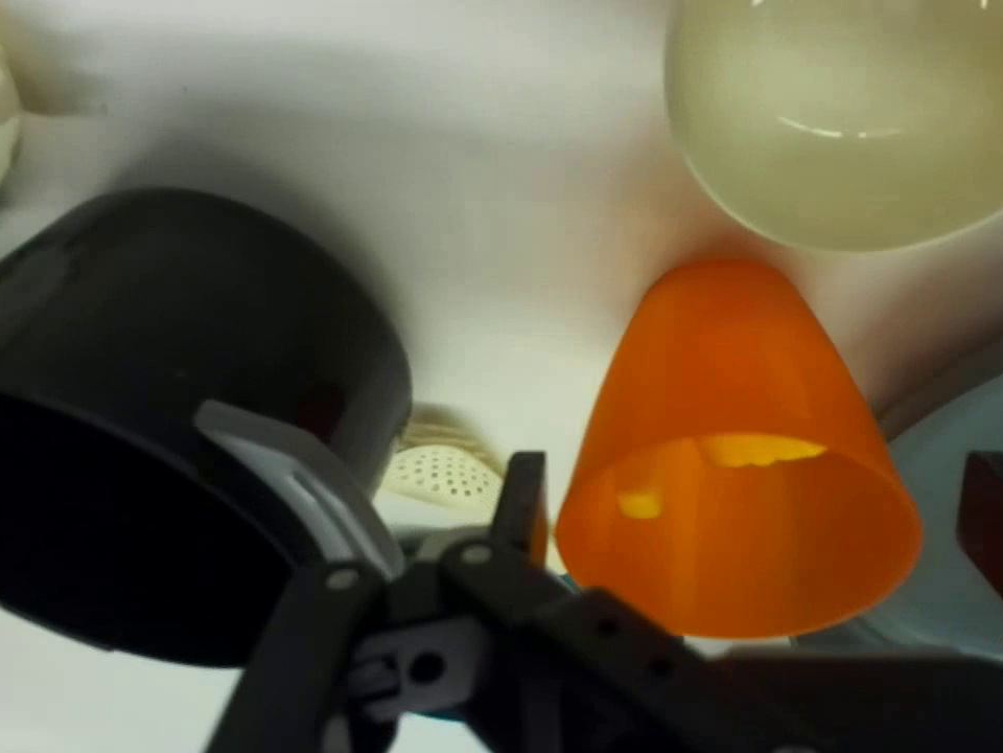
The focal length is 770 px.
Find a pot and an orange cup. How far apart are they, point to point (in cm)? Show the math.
Pot: at (190, 302), depth ≈ 16.9 cm
Orange cup: at (728, 396), depth ≈ 16.1 cm
Gap in the image plane ≈ 11.9 cm
Depth gap = 16.9 - 16.1 = 0.8 cm
Straight-line distance = sqrt(gap in the image plane^2 + depth gap^2) = sqrt(11.9^2 + 0.8^2) = 11.9 cm
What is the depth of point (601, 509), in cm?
19.1
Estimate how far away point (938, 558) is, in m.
0.279
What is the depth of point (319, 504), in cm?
15.7
